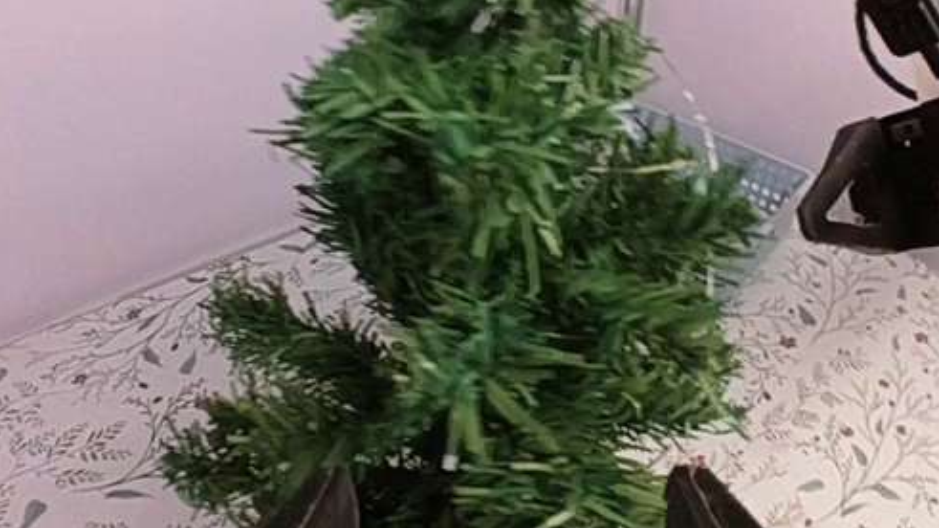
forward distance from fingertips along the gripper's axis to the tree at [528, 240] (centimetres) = 6.4
